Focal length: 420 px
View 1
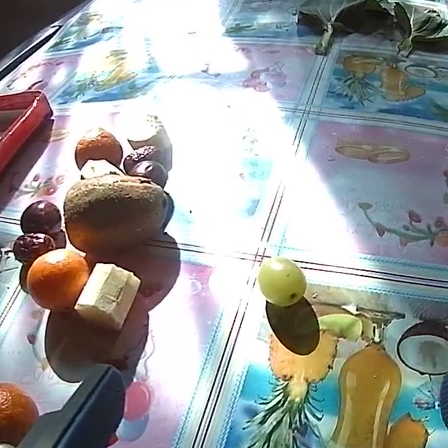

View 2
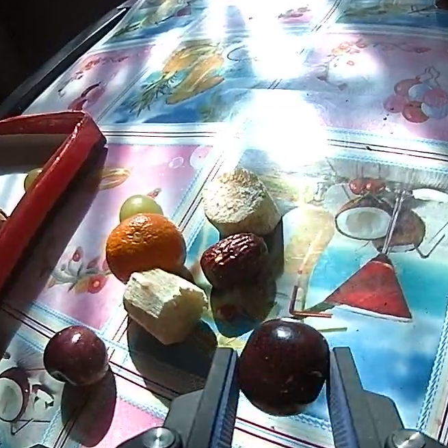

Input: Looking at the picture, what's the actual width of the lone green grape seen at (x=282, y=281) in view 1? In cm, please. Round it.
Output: about 2 centimeters
